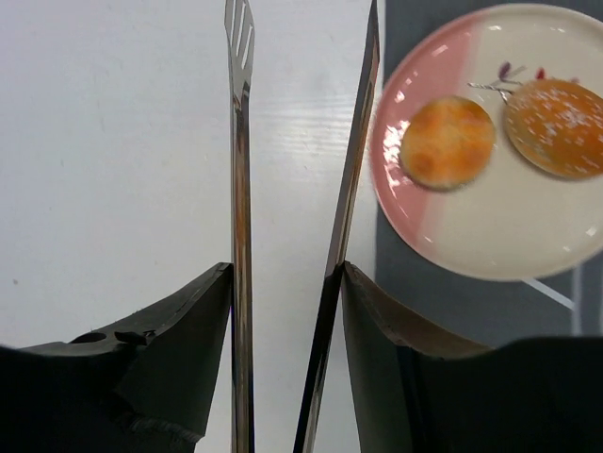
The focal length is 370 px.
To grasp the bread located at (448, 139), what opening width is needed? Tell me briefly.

I'd put it at 0.061 m.

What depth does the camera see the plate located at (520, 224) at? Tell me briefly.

0.292 m.

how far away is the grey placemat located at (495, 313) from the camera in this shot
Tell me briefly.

Depth: 0.304 m.

